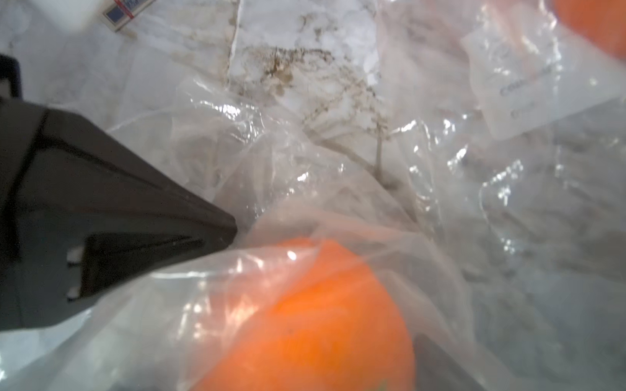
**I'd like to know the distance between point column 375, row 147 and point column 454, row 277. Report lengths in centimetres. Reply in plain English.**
Point column 375, row 147 and point column 454, row 277 are 6.8 centimetres apart.

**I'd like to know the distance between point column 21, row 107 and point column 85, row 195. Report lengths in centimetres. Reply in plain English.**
Point column 21, row 107 and point column 85, row 195 are 3.6 centimetres apart.

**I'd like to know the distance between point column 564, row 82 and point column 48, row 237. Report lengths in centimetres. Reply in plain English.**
Point column 564, row 82 and point column 48, row 237 are 21.0 centimetres apart.

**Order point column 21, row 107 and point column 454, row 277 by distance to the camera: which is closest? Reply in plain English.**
Out of point column 21, row 107 and point column 454, row 277, closest to the camera is point column 21, row 107.

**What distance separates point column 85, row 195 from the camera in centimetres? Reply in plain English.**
Point column 85, row 195 has a depth from the camera of 7.0 centimetres.

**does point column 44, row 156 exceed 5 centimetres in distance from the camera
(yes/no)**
yes

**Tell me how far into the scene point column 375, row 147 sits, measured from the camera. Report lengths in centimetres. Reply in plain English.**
From where the picture was taken, point column 375, row 147 is about 13.9 centimetres away.

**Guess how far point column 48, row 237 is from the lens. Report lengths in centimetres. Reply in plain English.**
Looking through the camera, point column 48, row 237 is about 6.6 centimetres away.

